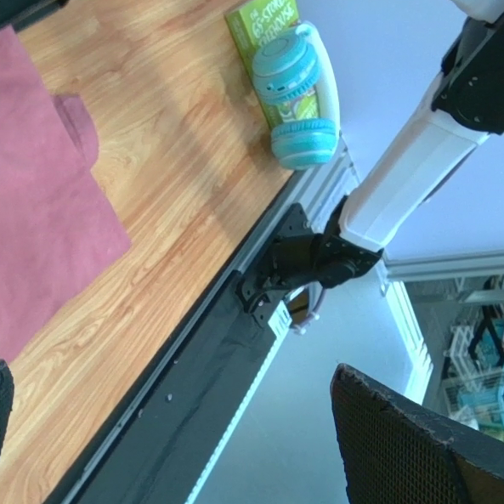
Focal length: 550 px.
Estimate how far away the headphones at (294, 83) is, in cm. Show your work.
True size ≈ 15.9 cm
Opposite edges: (281, 35), (317, 164)
Size in the image = √((317 − 281)² + (164 − 35)²) = 134 px
Distance from the camera = focal length × true size / size in the image = 550 × 15.9 / 134 = 65.3 cm
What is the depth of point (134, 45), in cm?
57.2
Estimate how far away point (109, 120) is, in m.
0.541
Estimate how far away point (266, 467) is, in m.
0.701
